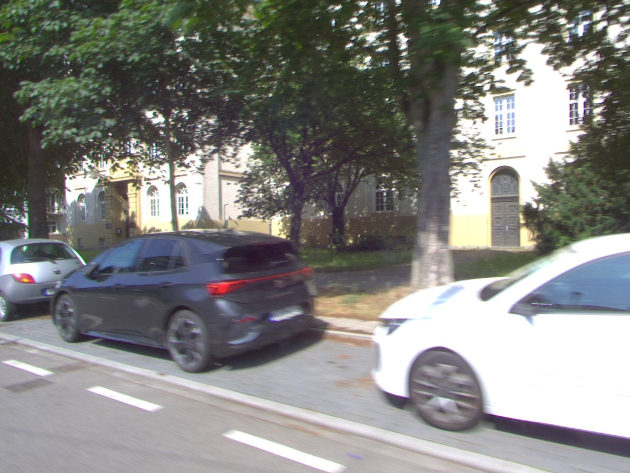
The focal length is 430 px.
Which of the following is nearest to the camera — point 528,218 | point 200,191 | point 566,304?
point 566,304

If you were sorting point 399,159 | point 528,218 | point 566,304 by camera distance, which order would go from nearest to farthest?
point 566,304, point 399,159, point 528,218

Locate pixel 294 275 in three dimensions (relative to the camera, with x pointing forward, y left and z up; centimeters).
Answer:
(541, 25, -47)

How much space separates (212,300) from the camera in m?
4.67

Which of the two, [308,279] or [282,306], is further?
[308,279]

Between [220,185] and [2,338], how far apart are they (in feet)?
81.1

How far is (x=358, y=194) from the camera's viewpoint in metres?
30.1

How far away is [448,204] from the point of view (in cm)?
725

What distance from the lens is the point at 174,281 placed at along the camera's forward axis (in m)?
5.16

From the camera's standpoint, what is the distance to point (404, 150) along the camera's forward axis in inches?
535

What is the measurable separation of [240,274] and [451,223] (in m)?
3.95

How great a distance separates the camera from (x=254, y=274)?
492 cm

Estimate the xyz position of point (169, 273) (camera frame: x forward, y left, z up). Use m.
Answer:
(5.30, 1.70, -0.42)

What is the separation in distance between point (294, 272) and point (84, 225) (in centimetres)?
3900

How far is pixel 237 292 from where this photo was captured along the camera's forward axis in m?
4.77

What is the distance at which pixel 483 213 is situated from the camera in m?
24.9

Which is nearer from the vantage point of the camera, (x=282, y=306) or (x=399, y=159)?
(x=282, y=306)

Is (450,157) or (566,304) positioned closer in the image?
(566,304)

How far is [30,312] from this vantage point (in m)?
9.20

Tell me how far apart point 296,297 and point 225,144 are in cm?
1243

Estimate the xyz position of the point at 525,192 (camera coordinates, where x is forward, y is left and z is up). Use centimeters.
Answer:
(2347, -1192, 242)

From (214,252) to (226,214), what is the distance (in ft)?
89.8

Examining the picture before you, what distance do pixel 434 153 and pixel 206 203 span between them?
24771 mm
